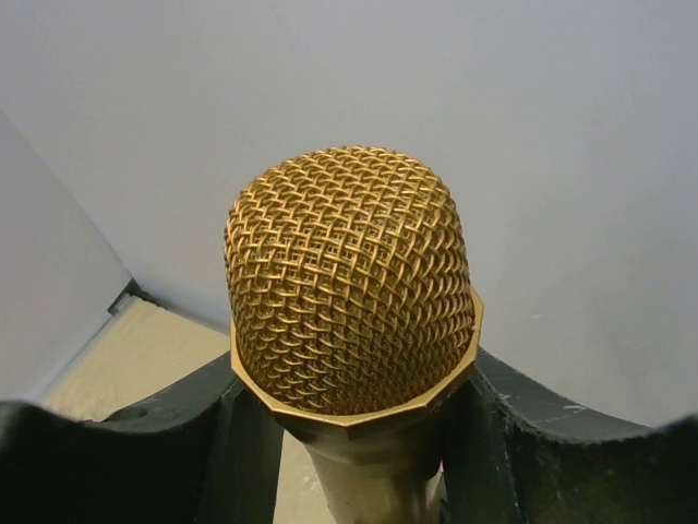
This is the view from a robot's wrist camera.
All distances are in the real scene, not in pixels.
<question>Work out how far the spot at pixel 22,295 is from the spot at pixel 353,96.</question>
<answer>Somewhere around 52.8 cm.</answer>
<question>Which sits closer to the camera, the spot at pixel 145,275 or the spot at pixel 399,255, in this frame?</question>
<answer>The spot at pixel 399,255 is the nearer one.</answer>
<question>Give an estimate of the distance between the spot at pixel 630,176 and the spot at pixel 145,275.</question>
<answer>That's roughly 64.2 cm.</answer>
